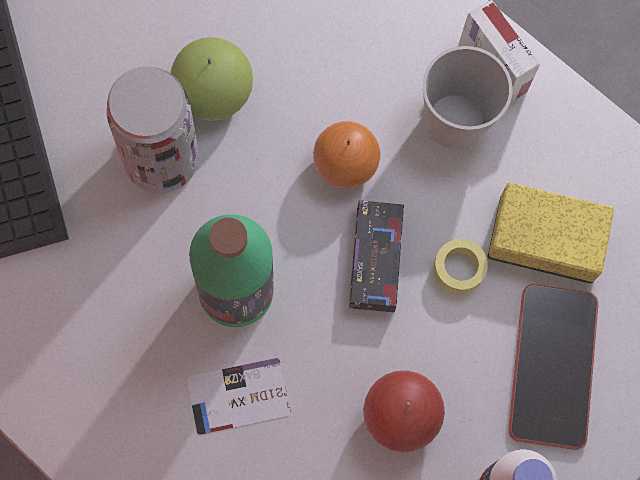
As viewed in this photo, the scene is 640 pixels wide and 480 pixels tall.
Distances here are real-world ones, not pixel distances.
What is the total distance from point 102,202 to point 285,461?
297mm

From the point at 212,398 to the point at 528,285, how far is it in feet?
1.014

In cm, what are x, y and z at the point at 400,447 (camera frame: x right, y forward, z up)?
(6.9, 110.0, -17.9)

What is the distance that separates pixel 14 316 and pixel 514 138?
501mm

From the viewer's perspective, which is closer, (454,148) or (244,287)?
(244,287)

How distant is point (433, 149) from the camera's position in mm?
1226

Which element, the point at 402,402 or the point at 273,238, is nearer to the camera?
the point at 402,402

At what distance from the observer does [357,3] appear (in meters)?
1.267

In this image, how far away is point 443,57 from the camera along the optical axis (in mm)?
1167

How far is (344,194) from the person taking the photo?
3.970ft

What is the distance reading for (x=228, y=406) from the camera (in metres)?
1.149

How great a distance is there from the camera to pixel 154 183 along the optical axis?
46.16 inches

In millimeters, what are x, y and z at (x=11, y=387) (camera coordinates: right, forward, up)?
(-278, 1149, -133)

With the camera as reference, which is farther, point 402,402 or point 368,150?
point 368,150

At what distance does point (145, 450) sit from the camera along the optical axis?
1.137 m

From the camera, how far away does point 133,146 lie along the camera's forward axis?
108.7cm

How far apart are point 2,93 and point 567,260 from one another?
55.2 cm
